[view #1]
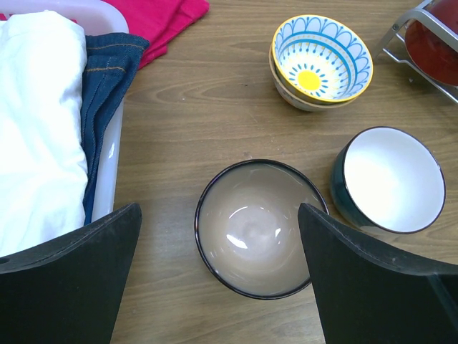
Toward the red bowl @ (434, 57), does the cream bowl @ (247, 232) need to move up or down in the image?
up
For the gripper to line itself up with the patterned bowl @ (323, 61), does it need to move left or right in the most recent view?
right
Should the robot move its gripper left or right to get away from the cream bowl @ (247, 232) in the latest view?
left
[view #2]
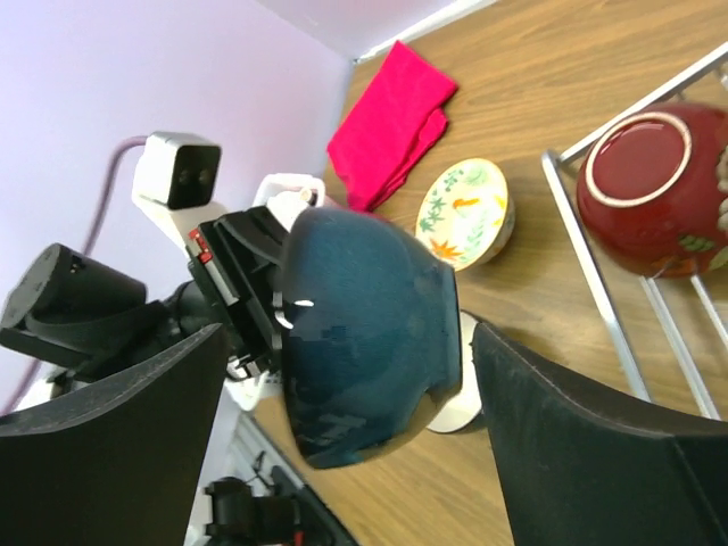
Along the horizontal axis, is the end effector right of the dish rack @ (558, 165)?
no
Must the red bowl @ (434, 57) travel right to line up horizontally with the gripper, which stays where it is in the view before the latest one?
no
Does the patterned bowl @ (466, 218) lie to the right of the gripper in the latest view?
yes
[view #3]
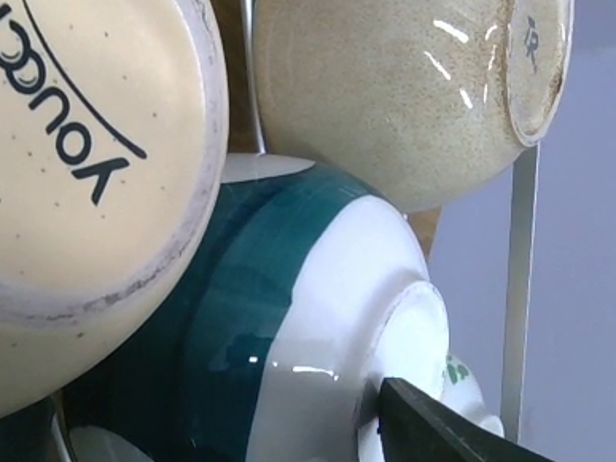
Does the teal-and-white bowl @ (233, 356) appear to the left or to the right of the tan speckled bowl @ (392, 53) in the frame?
left
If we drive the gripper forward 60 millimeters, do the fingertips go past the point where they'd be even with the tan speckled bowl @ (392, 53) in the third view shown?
no
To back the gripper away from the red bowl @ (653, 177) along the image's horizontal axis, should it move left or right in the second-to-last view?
left
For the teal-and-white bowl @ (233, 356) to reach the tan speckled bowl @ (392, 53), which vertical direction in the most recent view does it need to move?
up
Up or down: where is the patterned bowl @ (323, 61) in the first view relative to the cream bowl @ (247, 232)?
up
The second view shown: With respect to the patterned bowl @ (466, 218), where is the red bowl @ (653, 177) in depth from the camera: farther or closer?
closer
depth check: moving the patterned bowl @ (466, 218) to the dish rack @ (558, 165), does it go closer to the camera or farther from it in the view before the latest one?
closer
